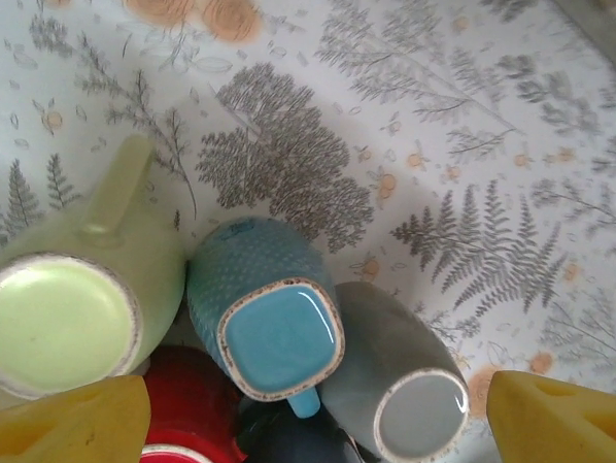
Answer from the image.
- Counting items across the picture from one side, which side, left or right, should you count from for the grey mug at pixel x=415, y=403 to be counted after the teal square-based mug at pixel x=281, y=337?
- left
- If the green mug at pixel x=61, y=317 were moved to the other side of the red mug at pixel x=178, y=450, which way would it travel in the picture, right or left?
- right
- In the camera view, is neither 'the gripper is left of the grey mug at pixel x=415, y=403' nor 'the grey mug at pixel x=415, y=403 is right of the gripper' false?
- yes
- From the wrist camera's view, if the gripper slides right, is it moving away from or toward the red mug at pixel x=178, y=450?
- away from
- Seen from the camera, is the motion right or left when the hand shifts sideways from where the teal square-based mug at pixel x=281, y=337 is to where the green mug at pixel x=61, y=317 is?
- left
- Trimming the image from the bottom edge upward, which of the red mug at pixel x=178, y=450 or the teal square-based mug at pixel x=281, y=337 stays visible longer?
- the teal square-based mug
